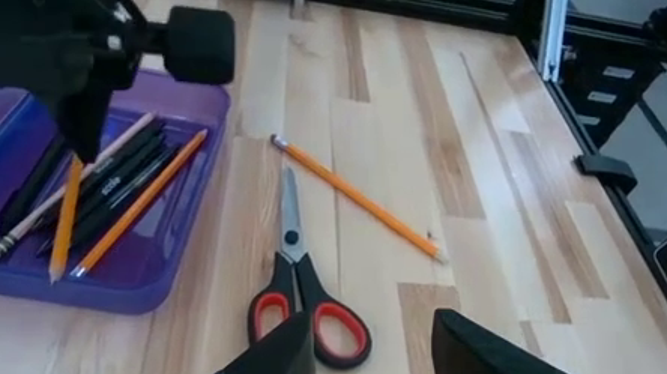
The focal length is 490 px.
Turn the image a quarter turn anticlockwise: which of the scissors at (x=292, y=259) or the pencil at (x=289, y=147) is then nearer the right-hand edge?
the scissors

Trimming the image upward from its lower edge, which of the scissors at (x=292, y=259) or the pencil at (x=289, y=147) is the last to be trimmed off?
the pencil

